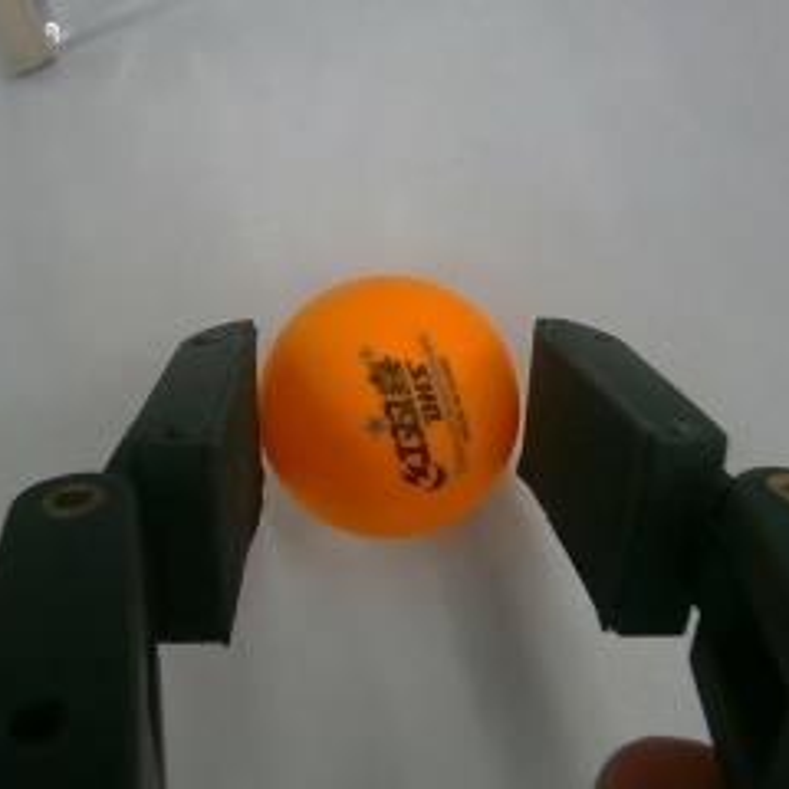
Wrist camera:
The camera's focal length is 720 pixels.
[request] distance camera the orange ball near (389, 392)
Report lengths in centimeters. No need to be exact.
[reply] Roughly 9 centimeters from the viewpoint.
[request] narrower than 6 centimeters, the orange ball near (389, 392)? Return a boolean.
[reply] true
